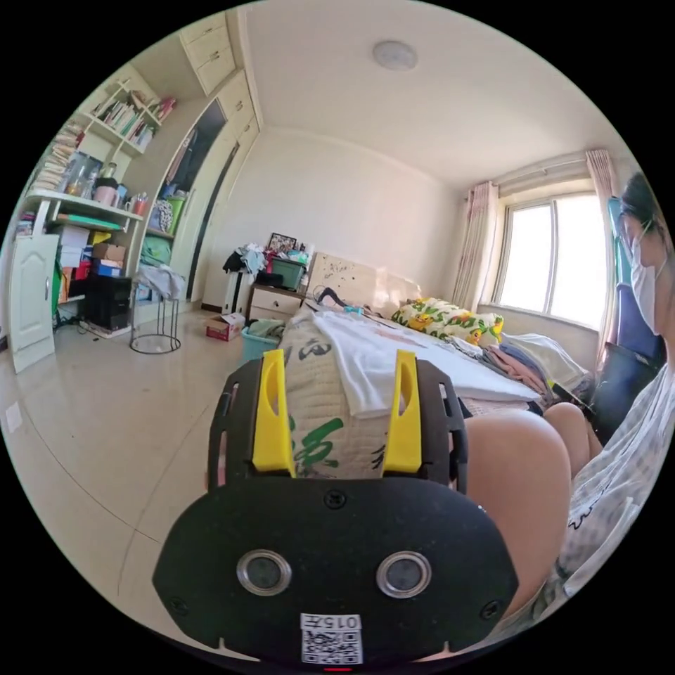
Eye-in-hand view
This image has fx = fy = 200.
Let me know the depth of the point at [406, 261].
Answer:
2.93 meters
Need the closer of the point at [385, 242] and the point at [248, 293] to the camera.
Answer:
The point at [248, 293]
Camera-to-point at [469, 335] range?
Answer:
1.55 meters
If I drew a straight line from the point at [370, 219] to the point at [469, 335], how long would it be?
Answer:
2.25 meters
